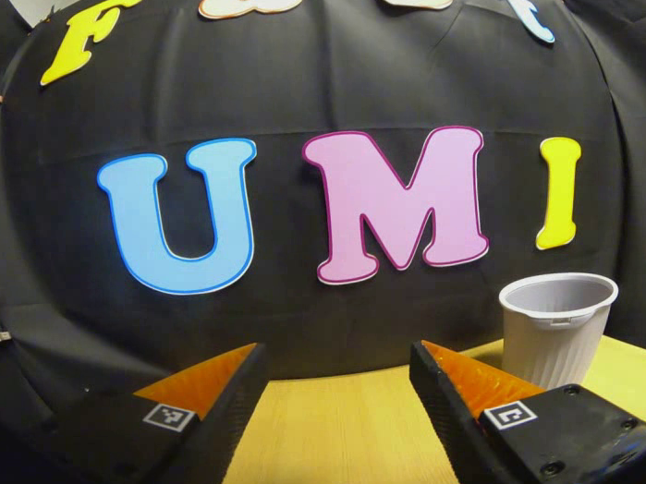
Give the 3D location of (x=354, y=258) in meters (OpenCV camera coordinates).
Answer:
(0.056, 0.034, 0.527)

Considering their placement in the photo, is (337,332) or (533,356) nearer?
(533,356)

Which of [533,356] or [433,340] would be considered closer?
[533,356]

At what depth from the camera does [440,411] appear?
86 mm

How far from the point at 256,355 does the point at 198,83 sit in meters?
0.535

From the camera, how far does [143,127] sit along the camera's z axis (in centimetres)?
43.9

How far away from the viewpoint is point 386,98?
472 mm

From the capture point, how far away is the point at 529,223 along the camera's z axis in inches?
21.44

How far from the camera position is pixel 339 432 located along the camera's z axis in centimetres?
41.7

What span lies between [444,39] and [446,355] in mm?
674

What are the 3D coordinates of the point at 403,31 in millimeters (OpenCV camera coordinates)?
(165, -486, 445)

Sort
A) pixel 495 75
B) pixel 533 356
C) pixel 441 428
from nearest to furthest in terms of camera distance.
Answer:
pixel 441 428 < pixel 533 356 < pixel 495 75

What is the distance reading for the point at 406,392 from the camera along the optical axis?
1.687 feet

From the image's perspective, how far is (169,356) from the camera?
0.569 metres

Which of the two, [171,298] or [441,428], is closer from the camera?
[441,428]

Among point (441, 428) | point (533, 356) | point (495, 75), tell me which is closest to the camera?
point (441, 428)

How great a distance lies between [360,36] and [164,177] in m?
0.489

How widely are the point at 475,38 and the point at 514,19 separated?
216mm

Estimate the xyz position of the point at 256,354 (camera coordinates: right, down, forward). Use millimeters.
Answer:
(-31, 61, 129)

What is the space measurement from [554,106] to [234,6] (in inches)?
31.52

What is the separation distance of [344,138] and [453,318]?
477 millimetres

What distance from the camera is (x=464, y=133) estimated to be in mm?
490

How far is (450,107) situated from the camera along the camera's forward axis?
19.06 inches
